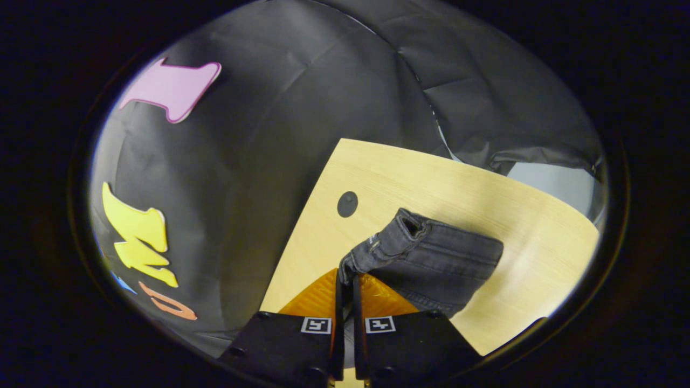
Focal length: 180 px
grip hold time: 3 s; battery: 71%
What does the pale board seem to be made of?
Light-coloured wood
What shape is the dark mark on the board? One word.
Circle
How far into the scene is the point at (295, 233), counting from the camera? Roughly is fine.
Roughly 44 cm
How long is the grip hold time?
The grip hold time is 3 seconds.
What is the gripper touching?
A folded dark grey garment
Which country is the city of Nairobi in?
Nairobi is in Kenya.
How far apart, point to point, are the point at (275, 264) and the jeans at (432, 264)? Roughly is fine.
Roughly 47 cm
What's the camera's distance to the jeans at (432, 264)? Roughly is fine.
Roughly 13 cm
